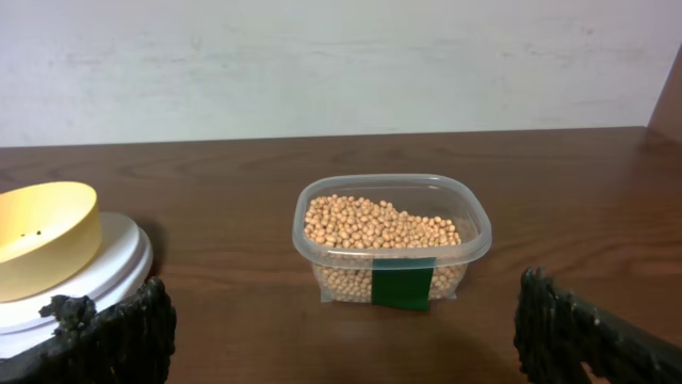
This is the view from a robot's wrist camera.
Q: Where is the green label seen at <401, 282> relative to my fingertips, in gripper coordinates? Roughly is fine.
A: right by 0.05m, down by 0.10m and forward by 0.14m
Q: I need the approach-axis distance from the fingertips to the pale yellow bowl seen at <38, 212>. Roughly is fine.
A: 0.21m
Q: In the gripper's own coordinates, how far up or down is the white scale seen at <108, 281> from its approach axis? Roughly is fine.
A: down by 0.11m
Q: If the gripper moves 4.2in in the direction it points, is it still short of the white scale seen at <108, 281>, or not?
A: yes
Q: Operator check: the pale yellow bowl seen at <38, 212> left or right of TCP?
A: left
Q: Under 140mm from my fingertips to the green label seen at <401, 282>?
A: no
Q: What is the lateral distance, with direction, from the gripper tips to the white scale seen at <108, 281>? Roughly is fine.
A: left by 0.19m
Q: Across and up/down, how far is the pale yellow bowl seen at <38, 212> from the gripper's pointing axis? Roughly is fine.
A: left by 0.28m and down by 0.08m
